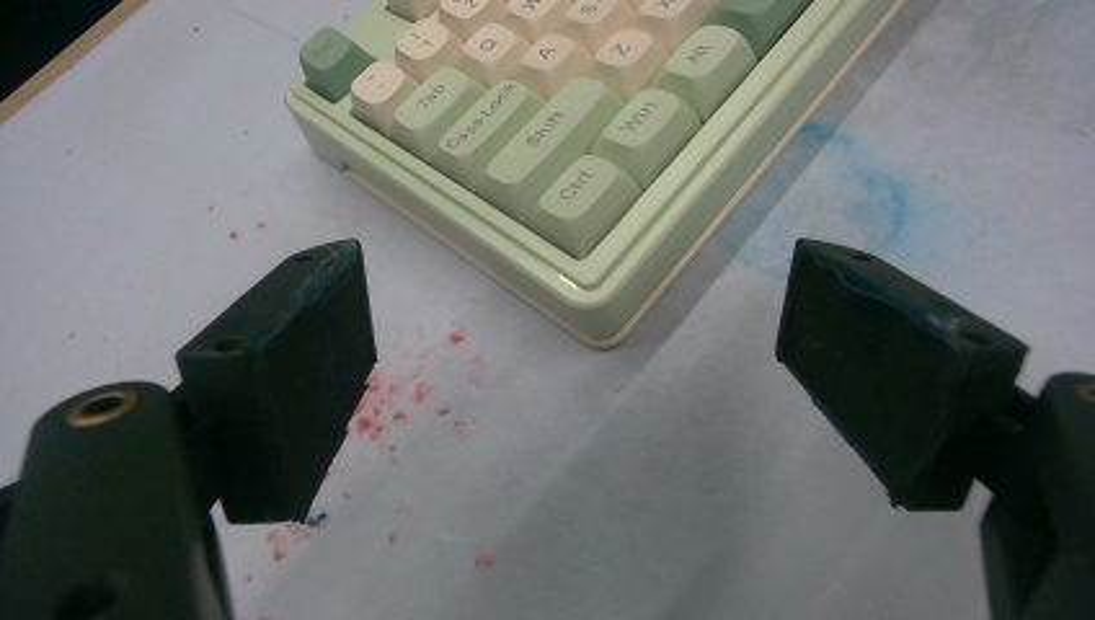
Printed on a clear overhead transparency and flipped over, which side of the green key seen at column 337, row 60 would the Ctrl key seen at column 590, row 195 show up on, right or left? left
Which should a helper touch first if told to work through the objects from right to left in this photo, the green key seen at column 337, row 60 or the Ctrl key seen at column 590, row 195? the Ctrl key
